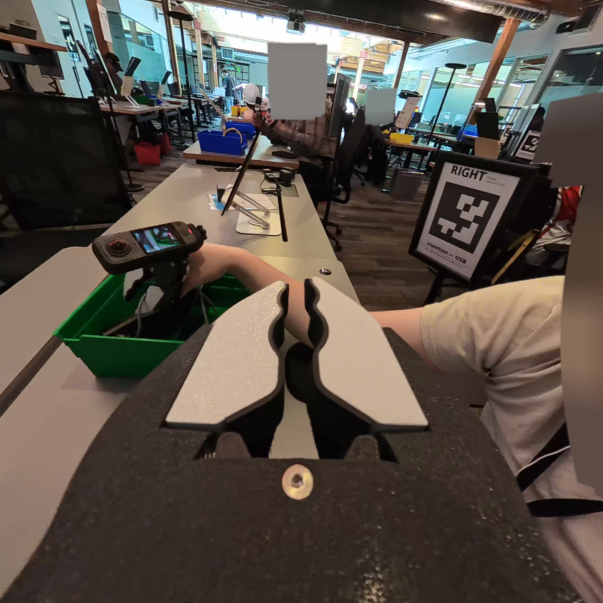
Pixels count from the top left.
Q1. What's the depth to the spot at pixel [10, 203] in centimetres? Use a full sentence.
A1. The estimated depth of the spot at pixel [10, 203] from the camera is 115.4 centimeters.

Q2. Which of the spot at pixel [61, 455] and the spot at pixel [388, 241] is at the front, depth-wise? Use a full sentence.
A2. Of the spot at pixel [61, 455] and the spot at pixel [388, 241], the camera is closer to the spot at pixel [61, 455].

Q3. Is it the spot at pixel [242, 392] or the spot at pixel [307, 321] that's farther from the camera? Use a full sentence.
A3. Checking the spot at pixel [242, 392] against the spot at pixel [307, 321], the farther from the camera turns out to be the spot at pixel [307, 321].

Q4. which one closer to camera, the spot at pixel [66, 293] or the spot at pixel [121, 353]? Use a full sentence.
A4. Of the spot at pixel [66, 293] and the spot at pixel [121, 353], the one in front from the camera's view is the spot at pixel [121, 353].

